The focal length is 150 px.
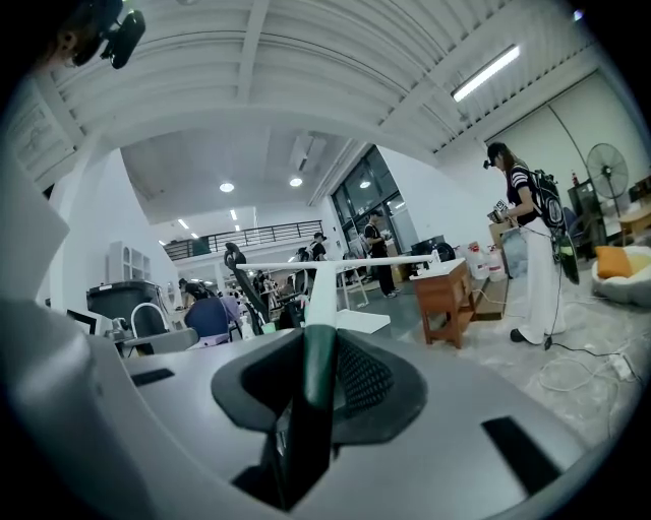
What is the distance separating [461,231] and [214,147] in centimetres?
722.6

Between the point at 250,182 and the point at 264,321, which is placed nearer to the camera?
the point at 264,321

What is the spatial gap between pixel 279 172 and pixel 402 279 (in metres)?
6.12

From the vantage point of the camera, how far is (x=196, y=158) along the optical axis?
3.78 metres

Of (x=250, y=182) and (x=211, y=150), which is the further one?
(x=250, y=182)

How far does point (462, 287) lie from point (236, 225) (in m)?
7.48

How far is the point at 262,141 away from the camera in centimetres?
427.9

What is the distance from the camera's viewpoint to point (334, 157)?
5.26 metres

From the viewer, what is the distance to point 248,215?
21.413ft

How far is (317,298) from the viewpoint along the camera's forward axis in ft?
0.37

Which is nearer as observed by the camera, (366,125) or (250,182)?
(366,125)

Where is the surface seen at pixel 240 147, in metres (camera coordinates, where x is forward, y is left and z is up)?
(4.188, 2.787, 3.659)

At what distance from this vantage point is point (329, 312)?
10.5 centimetres

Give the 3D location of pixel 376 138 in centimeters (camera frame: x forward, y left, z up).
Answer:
(180.7, -76.3, 167.0)

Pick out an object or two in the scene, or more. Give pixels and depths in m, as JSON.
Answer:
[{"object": "green grip", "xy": [314, 379], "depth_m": 0.073}]

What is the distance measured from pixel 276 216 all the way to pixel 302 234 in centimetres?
149.5

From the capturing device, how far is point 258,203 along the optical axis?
6.47 meters

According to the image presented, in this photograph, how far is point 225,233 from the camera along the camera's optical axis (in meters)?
5.89
